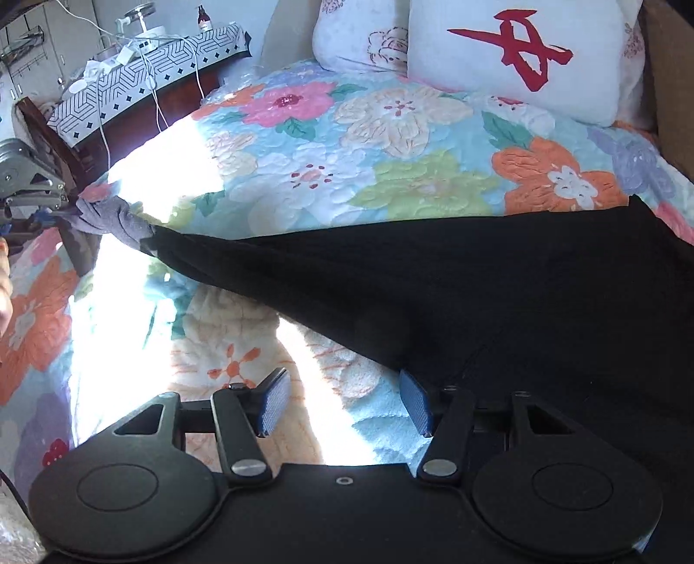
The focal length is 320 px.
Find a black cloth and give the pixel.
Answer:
(109, 219)

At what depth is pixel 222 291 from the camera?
212 mm

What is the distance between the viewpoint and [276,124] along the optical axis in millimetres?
374

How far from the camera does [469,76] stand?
347 mm

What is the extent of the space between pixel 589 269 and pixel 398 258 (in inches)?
5.34

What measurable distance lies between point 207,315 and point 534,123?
393mm

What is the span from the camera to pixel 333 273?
19.0cm

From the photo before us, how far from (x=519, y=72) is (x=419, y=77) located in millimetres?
153

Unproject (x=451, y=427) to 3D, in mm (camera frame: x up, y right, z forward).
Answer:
(-31, 26, 71)

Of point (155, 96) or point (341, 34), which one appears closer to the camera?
point (341, 34)

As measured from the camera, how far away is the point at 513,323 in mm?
164

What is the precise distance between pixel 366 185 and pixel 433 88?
10.36 inches

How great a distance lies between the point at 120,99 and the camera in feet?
2.126

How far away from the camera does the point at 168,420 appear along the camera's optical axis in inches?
2.77

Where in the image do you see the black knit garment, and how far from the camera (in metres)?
(477,295), 0.179 metres

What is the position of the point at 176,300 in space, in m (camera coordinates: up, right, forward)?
(0.000, -0.119, 0.212)

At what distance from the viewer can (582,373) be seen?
5.35 inches

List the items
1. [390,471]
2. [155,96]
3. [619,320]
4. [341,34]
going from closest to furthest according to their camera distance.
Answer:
1. [390,471]
2. [619,320]
3. [341,34]
4. [155,96]

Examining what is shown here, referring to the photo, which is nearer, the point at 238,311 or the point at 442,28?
the point at 238,311
